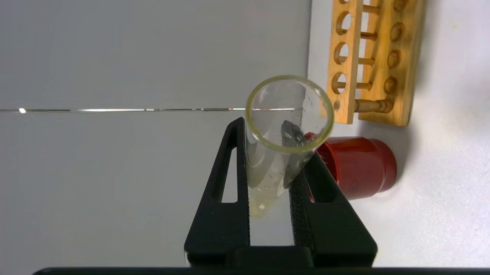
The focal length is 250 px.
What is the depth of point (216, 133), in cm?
44.9
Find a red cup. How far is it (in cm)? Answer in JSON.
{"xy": [356, 168], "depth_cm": 27.0}
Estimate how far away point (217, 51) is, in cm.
42.2
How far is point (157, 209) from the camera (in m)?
0.448
